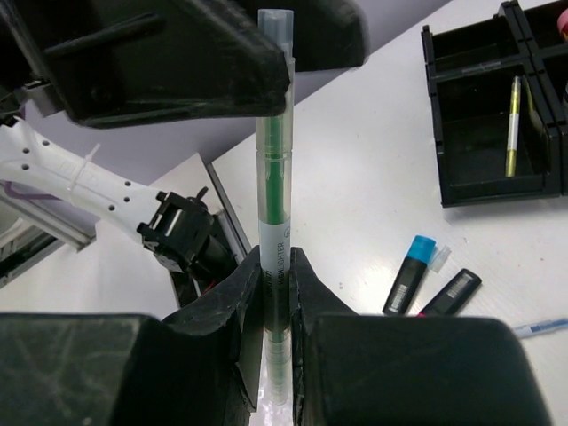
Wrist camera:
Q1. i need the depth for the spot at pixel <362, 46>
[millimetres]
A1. Its depth is about 88 millimetres.

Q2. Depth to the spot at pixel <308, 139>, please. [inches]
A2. Looks like 24.8 inches.

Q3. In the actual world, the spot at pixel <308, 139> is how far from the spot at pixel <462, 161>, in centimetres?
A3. Approximately 26.4 centimetres.

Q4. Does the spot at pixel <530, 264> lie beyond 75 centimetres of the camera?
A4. no

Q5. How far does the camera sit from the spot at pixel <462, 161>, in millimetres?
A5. Its depth is about 474 millimetres.

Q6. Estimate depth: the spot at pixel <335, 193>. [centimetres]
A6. It's about 53.4 centimetres away.

